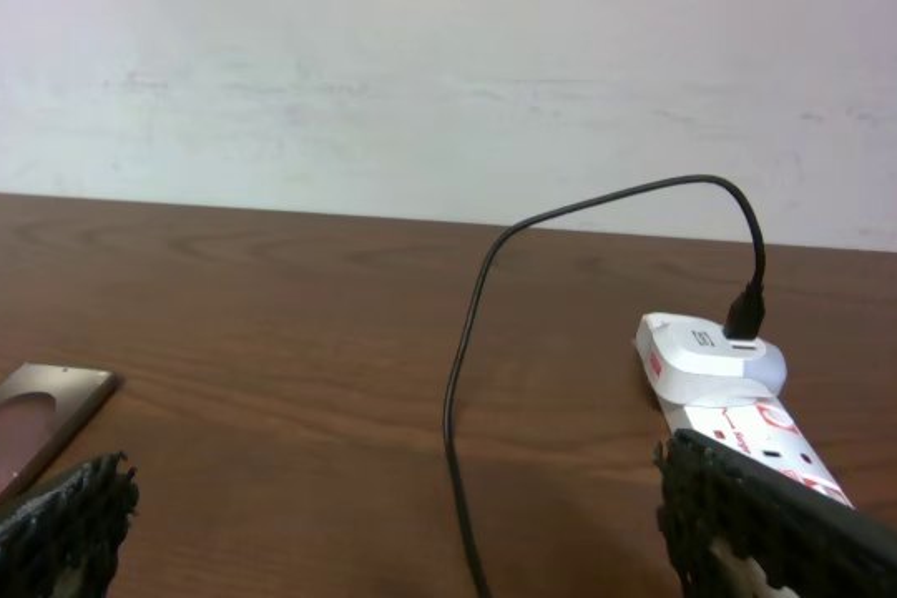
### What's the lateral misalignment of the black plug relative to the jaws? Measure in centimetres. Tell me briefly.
21.4 cm to the right, more or less.

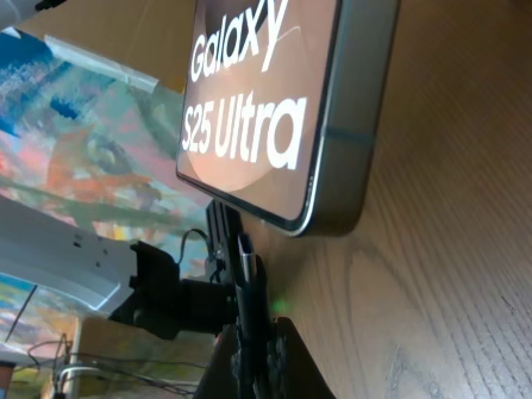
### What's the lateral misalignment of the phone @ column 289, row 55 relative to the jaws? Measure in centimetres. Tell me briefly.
0.7 cm to the right, more or less.

